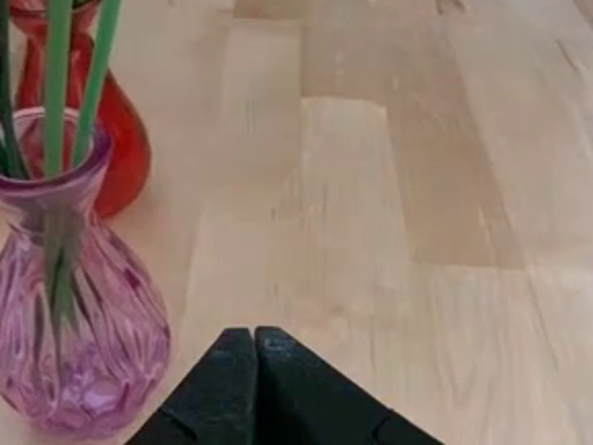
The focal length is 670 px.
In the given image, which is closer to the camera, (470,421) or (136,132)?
(470,421)

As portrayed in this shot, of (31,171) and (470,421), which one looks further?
(470,421)

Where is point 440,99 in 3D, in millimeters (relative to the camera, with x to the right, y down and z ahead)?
(80, -71, 409)

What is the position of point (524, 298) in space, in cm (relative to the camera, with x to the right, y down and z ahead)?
(9.2, 3.2, 29.6)

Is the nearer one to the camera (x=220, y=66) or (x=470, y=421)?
(x=470, y=421)

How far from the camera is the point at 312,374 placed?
0.286ft

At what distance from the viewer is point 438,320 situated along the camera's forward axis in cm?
28.2

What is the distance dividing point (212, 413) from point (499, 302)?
238mm

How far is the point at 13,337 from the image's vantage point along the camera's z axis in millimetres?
192

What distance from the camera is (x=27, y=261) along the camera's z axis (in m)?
0.177

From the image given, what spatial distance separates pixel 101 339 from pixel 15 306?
0.091 feet

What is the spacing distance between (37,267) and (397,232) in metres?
0.184

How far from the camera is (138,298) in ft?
0.661

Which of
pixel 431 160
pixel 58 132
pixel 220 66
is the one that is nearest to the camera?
pixel 58 132

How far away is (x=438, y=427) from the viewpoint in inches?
9.63

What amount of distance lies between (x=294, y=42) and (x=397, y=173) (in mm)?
147

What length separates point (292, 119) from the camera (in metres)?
0.383

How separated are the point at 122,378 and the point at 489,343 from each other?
14.8cm

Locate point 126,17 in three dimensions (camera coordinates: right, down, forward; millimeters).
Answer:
(-123, -148, 468)

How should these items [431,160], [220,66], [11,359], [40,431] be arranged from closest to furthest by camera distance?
[11,359], [40,431], [431,160], [220,66]

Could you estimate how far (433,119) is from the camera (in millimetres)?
391

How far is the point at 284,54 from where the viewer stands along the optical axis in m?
0.437

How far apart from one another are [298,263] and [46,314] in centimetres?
13.6
